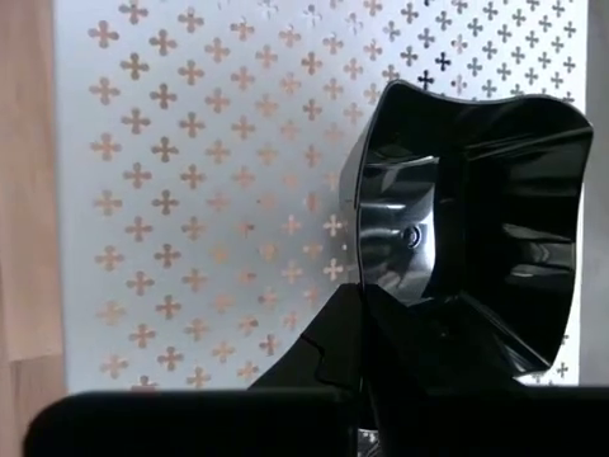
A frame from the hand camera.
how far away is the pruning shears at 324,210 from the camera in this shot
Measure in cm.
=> can't see any pruning shears
Where in the image do you see the glossy black plate, and how far from the camera (in cm)?
=> 468,229, 14.1 cm
